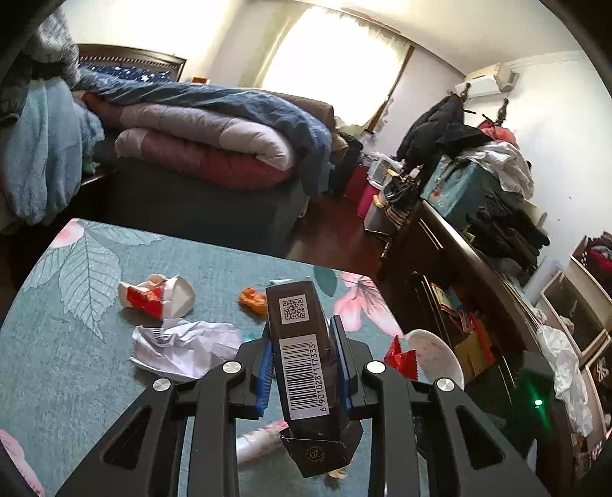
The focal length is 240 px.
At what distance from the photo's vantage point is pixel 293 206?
60.8 centimetres

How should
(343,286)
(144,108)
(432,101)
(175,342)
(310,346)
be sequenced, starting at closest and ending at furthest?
(310,346) < (175,342) < (343,286) < (144,108) < (432,101)

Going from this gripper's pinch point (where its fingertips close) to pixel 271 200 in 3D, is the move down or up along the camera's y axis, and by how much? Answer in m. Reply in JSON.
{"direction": "up", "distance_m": 0.187}

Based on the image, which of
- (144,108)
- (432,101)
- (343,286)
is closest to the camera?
(343,286)

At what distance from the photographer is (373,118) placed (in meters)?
2.473

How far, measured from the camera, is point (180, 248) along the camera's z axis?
1.018ft

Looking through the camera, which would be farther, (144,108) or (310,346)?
(144,108)

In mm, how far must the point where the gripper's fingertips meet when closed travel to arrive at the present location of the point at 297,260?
1262

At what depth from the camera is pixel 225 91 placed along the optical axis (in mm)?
465

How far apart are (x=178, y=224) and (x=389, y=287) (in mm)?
1167

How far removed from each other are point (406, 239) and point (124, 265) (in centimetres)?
141.0

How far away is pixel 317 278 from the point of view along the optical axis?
392 millimetres

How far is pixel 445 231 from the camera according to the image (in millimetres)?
951

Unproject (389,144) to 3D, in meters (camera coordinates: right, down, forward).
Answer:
(1.137, -1.532, 2.618)

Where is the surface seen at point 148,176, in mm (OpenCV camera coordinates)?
(-425, -238, 517)

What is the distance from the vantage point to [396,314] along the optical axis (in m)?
1.111

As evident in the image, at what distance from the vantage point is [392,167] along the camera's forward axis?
212.6 centimetres

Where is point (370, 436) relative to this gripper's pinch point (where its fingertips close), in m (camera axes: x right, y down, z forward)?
(0.074, 0.154, 0.065)

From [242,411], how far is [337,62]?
10.901 feet

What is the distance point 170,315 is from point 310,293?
16.7 centimetres

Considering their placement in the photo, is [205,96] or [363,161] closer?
[205,96]

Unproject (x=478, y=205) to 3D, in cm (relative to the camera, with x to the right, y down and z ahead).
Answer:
(83.5, -27.3, 85.6)

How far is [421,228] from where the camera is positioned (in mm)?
1202

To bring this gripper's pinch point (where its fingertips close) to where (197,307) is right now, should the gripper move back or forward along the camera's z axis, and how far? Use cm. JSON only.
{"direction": "forward", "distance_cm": 11.8}

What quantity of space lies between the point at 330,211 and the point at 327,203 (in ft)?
0.663

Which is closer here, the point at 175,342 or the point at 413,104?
the point at 175,342

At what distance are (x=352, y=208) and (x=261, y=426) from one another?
2.699 meters
